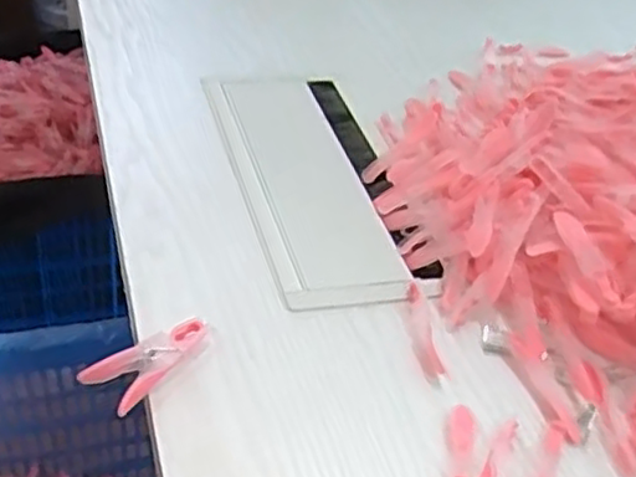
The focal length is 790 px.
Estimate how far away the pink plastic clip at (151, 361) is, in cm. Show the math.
Edge pixels: (117, 408), (208, 327)
Real span ≈ 6.9 cm
Apparent span = √((208 - 117)² + (408 - 327)²) = 122 px
Depth = focal length × real span / apparent span = 790 × 6.9 / 122 = 44.7 cm
